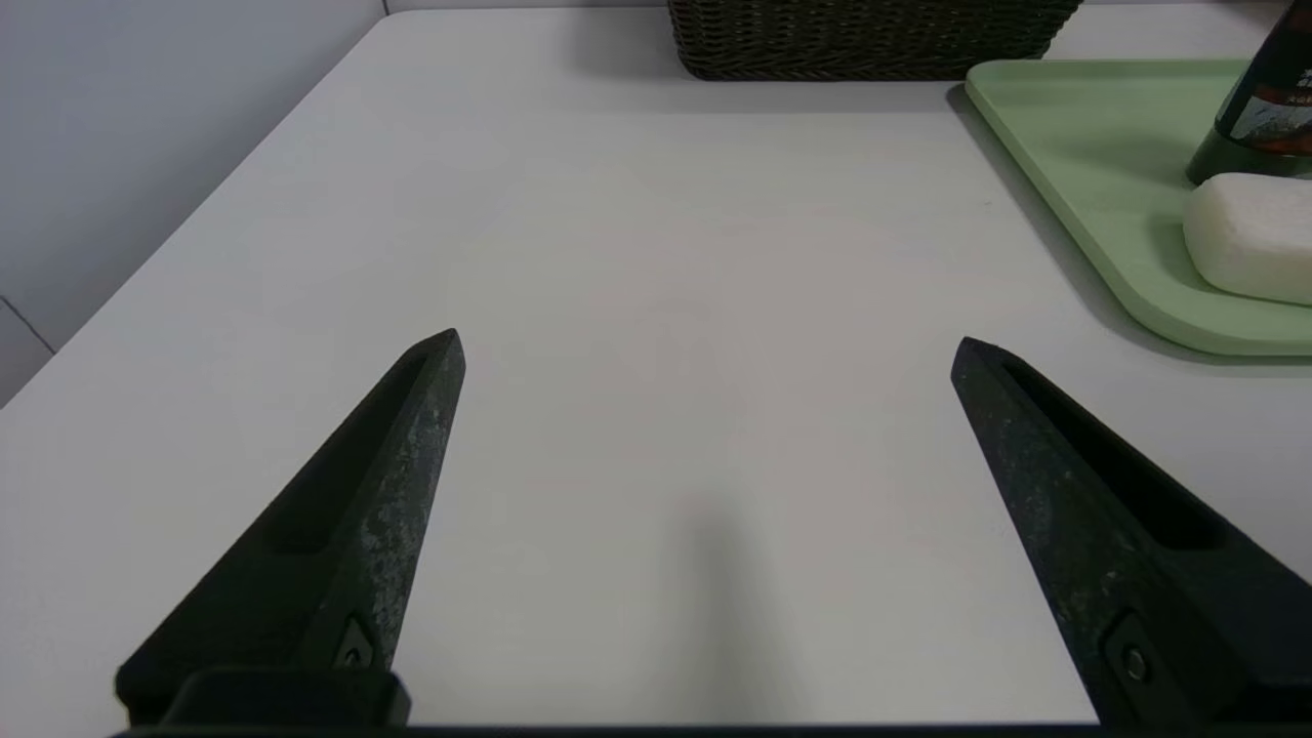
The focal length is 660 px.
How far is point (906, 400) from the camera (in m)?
0.231
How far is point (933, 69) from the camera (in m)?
0.423
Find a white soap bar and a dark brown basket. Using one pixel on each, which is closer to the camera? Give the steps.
White soap bar: at (1251, 208), depth ~ 26.2 cm
Dark brown basket: at (749, 39), depth ~ 40.7 cm
Depths: 26.2 < 40.7
Closer: white soap bar
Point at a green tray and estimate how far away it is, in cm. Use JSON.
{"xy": [1100, 124], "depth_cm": 37.7}
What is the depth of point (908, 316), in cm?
26.4
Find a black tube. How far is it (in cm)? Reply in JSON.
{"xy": [1259, 136], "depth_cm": 29.7}
